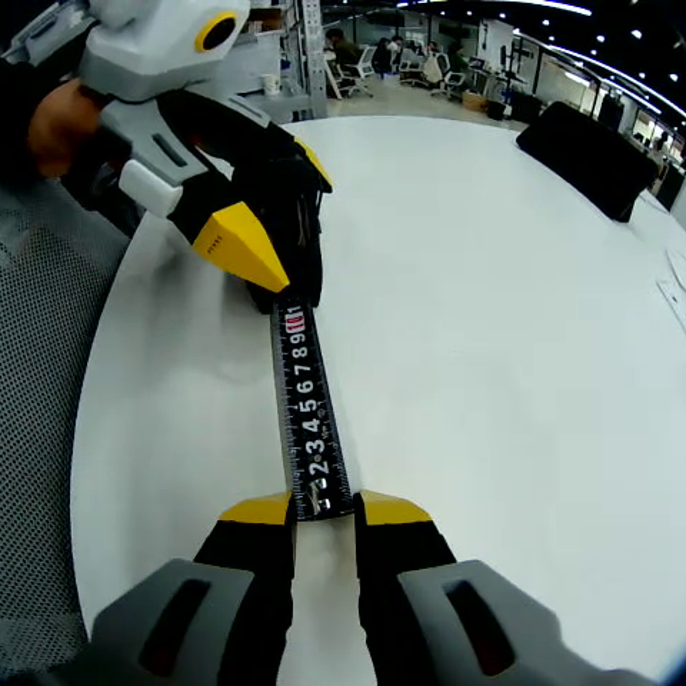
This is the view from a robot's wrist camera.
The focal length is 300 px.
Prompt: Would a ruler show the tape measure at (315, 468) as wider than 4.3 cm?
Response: No.

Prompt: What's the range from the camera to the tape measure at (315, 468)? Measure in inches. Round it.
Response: 5 in.

